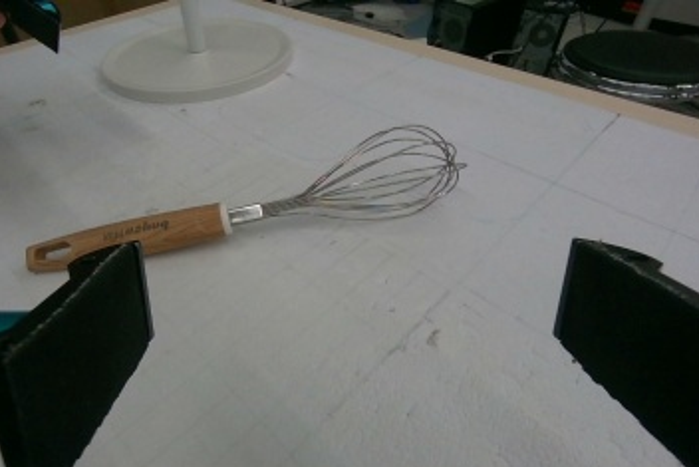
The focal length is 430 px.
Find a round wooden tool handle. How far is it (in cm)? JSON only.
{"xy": [169, 231], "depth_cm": 25.2}
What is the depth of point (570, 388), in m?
0.192
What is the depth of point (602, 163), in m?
0.311
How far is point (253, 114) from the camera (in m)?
0.390
